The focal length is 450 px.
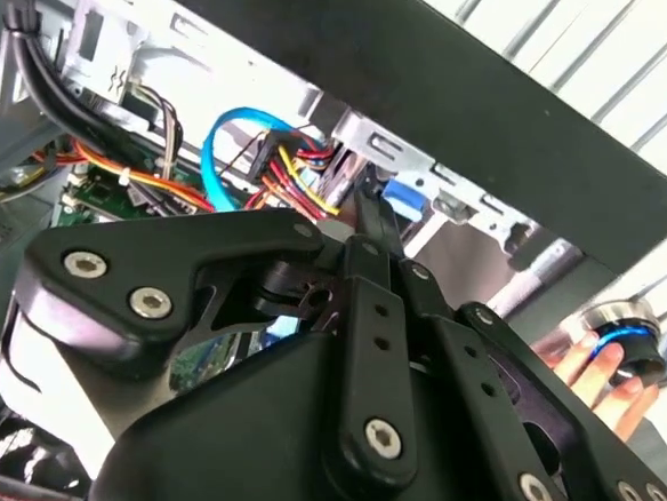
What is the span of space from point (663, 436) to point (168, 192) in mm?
892

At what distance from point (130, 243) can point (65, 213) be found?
335 millimetres

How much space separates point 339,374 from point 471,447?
25 mm

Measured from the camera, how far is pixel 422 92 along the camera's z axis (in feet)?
0.442

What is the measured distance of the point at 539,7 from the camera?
0.275 m

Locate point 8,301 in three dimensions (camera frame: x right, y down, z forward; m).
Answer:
(-0.268, 0.042, 0.369)

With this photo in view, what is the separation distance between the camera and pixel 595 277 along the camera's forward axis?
0.556 ft

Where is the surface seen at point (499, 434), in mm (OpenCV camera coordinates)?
(28, 31, 75)

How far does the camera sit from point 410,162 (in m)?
0.152

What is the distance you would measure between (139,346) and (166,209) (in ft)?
0.743

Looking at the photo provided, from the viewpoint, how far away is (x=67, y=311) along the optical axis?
66mm

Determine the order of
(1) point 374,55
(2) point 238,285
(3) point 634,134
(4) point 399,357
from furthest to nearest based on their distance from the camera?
(3) point 634,134
(1) point 374,55
(2) point 238,285
(4) point 399,357

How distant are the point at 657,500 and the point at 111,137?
0.834 ft

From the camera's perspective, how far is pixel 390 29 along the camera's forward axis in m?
0.125

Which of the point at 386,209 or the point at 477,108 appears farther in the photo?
the point at 386,209

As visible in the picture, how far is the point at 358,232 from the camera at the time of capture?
0.454ft

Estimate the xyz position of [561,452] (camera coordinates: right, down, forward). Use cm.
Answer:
(4.9, 4.3, 9.6)

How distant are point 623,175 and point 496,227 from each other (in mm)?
46

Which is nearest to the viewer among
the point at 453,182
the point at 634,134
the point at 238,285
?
the point at 238,285

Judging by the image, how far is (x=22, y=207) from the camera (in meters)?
0.350

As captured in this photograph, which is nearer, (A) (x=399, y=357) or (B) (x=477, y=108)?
(A) (x=399, y=357)

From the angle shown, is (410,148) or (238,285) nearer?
(238,285)

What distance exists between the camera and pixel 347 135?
5.81 inches
